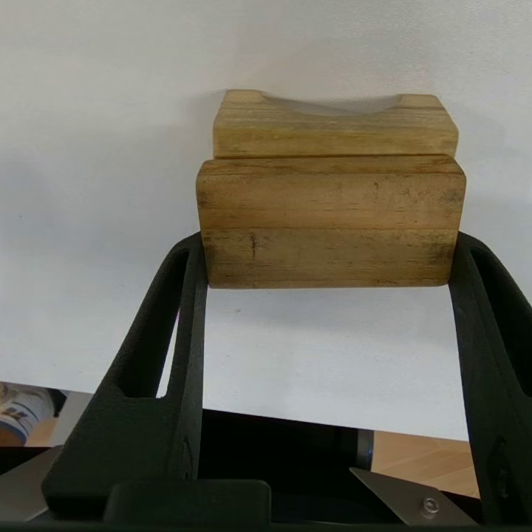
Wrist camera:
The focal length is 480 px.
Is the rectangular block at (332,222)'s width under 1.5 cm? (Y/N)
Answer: N
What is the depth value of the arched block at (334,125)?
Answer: 12.6 cm
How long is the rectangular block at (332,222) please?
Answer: 6.8 cm
